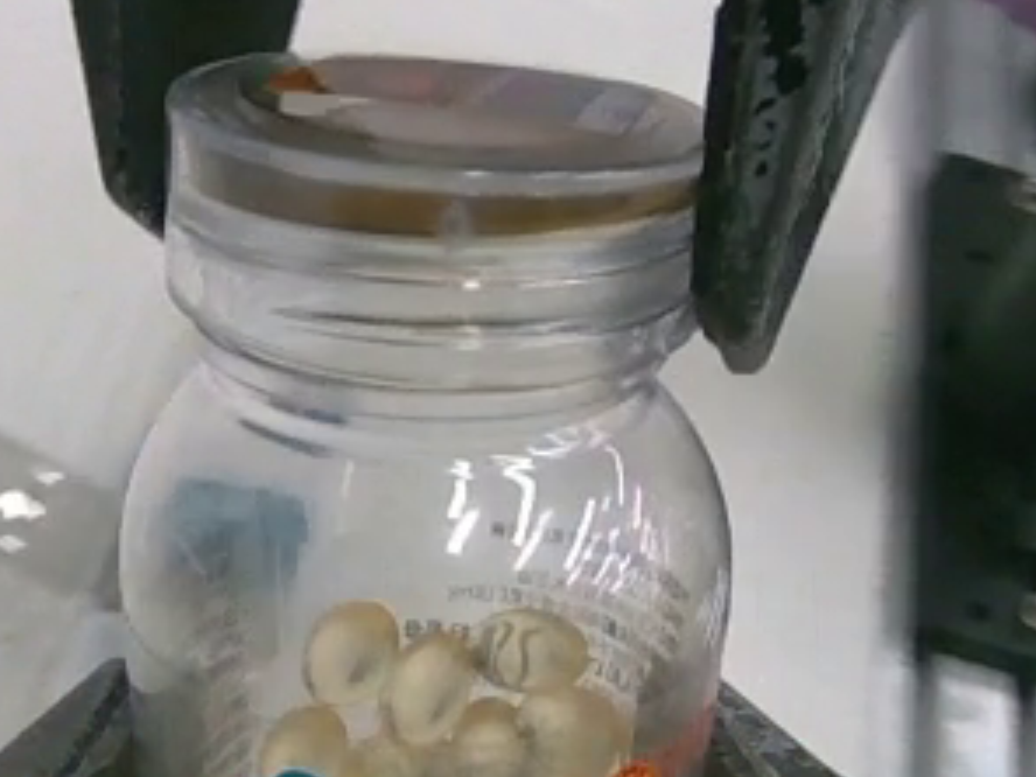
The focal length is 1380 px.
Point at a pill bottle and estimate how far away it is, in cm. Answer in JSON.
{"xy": [428, 516], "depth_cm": 9.4}
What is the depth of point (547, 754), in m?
0.100
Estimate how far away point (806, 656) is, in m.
0.363
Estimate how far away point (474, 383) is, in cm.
9.1
